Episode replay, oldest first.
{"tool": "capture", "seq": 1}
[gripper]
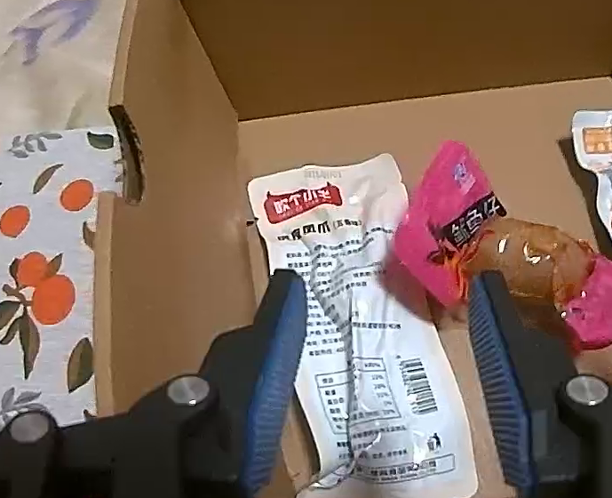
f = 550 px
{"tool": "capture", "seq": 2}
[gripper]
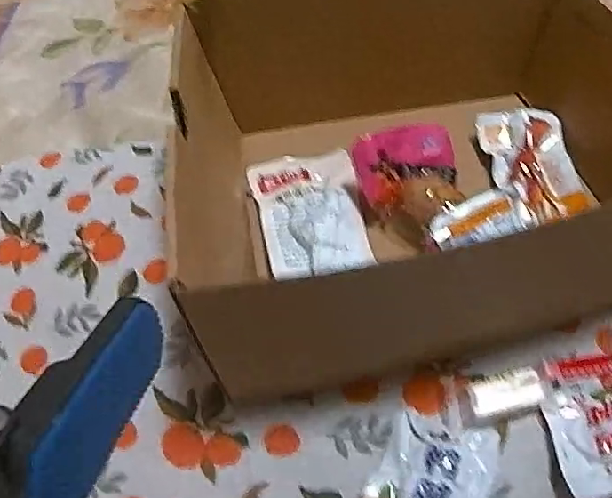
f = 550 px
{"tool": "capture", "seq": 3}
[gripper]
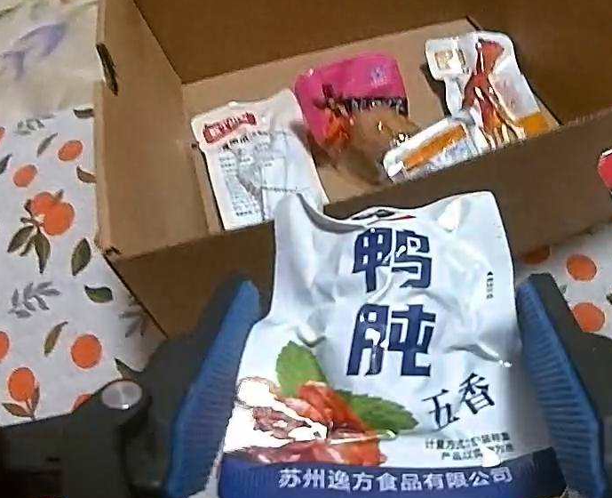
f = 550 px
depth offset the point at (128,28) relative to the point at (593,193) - 4 centimetres
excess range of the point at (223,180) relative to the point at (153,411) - 26 centimetres
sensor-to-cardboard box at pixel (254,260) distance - 21 centimetres
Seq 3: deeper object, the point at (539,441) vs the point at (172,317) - the point at (172,317)
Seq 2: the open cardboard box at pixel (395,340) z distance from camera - 27 centimetres
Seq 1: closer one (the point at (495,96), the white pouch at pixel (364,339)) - the white pouch at pixel (364,339)
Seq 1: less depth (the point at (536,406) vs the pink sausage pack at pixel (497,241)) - the point at (536,406)
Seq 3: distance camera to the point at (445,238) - 12 centimetres
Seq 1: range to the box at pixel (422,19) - 26 centimetres
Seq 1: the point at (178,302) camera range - 16 centimetres
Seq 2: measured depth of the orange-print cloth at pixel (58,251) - 38 centimetres
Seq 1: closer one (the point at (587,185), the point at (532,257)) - the point at (532,257)
